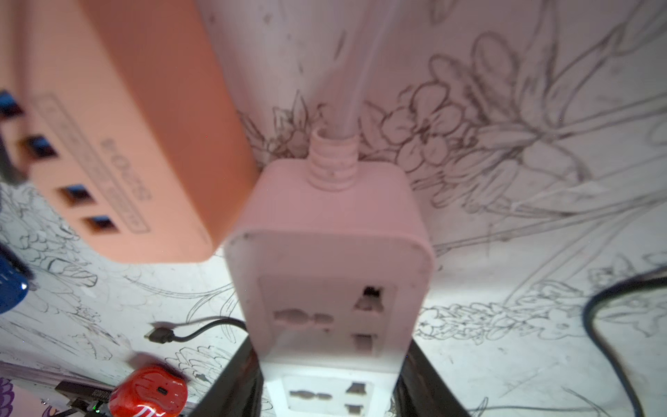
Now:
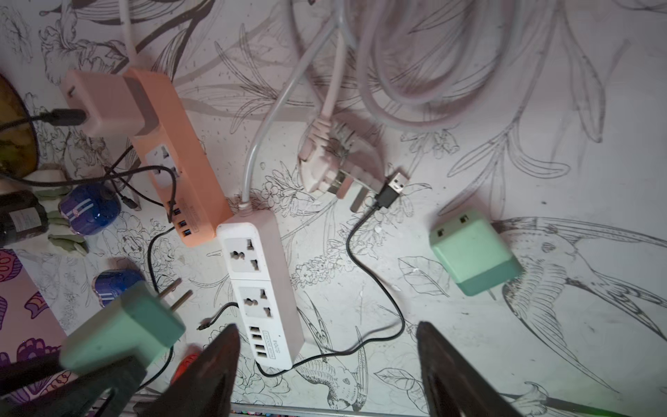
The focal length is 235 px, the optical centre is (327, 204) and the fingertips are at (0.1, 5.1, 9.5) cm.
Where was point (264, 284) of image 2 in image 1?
[371, 377]
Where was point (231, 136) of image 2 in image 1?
out of view
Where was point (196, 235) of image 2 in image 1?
[136, 241]
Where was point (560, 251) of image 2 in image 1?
out of view
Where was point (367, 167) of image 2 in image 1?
out of view
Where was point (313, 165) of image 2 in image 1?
out of view
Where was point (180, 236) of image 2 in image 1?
[76, 227]
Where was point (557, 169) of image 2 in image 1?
out of view
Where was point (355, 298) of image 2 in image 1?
[520, 371]
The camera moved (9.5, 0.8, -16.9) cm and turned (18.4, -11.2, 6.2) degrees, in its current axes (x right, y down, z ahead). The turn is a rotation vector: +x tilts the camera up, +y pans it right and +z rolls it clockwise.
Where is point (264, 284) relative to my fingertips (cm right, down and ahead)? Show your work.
Match in image 1: (371, 377)
Lens distortion: small
Corrected for the turn = (371, 377) rotated by (-18.4, 11.2, -6.2) degrees = (486, 550)
Parallax in y = 550 - 284 = 266 px
Pixels from centre = 550 - 204 = 346 px
Depth = (focal length × move down - pixels from centre × move ahead) / parallax = (235 × 0.8 - 346 × (-16.9)) / 266 = (188 - (-5847.4)) / 266 = 6035.4 / 266 = 22.7 cm
Right of the camera ≈ -6.1 cm
Down from the camera ≈ 7.2 cm
From the fingertips = (right, down, depth) - fingertips = (-6.1, 7.2, 22.7) - (0.1, 5.1, 9.5) = (-6.2, 2.1, 13.2) cm
If I closed now, would that point be between the fingertips? no
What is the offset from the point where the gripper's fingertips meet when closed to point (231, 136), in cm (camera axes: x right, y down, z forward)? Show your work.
Match in image 1: out of view, so can't triangulate
Depth ≈ 22.8 cm
Right of the camera ≈ -9.3 cm
Down from the camera ≈ -6.1 cm
From the fingertips = (right, down, depth) - fingertips = (-9.3, -6.1, 22.8) - (0.1, 5.1, 9.5) = (-9.4, -11.2, 13.3) cm
If I closed now, would that point be between the fingertips? no
